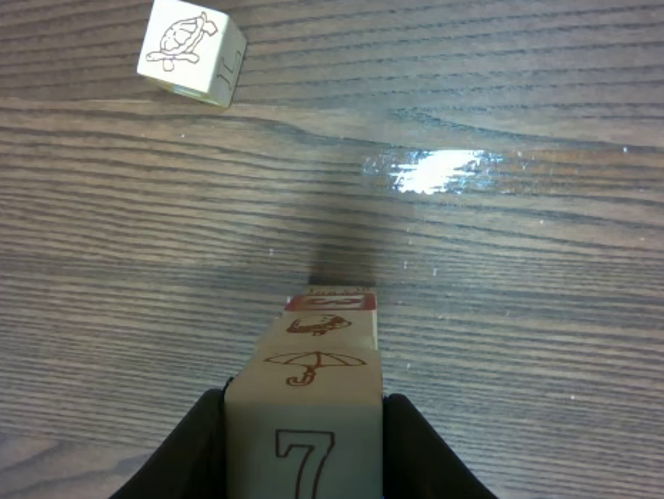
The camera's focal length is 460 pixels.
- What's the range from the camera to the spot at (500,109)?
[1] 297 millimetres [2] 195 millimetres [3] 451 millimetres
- 2
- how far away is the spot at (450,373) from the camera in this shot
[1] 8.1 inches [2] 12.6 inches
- 1
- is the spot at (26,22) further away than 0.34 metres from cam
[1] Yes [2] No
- 2
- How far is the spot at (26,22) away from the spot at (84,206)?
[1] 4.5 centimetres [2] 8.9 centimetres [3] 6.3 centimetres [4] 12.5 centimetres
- 2
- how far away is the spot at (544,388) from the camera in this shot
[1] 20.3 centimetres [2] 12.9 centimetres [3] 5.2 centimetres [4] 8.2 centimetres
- 1
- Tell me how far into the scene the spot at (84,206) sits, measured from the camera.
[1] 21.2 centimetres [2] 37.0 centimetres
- 1
